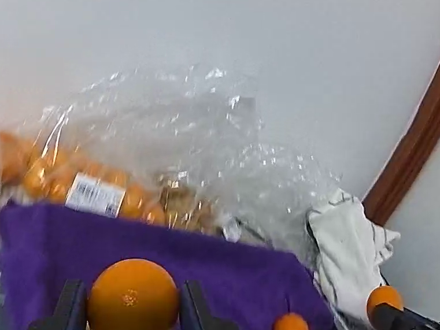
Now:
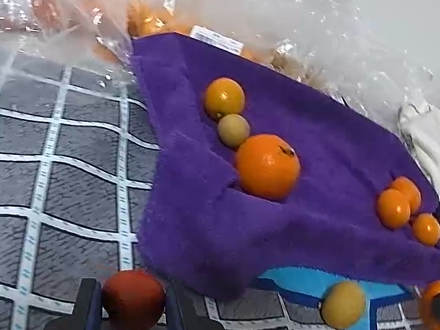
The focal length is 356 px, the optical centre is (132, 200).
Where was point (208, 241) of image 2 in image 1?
out of view
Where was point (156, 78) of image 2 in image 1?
[15, 285]
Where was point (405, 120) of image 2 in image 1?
[314, 216]
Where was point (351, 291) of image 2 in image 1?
out of view
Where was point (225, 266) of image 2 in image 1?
out of view
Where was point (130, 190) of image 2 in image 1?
out of view
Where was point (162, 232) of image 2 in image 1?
out of view
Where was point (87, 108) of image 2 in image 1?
out of view
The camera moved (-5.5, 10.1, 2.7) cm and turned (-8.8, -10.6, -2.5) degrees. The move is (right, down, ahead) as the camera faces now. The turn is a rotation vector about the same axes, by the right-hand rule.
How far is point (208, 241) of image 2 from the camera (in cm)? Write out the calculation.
Same point in image 1: out of view, so can't triangulate
Estimated depth ≈ 14.8 cm
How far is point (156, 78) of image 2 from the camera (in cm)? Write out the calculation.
Same point in image 1: (15, 285)
Lens distortion: too large to triangulate
Estimated depth ≈ 22.8 cm
